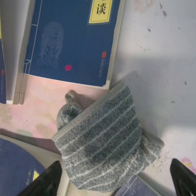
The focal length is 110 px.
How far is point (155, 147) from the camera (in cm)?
13.8
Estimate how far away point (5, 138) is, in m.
0.16
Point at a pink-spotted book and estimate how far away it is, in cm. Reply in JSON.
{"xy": [73, 42], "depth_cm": 15.7}
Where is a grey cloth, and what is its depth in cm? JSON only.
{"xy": [100, 135], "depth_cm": 12.0}
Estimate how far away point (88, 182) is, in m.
0.12
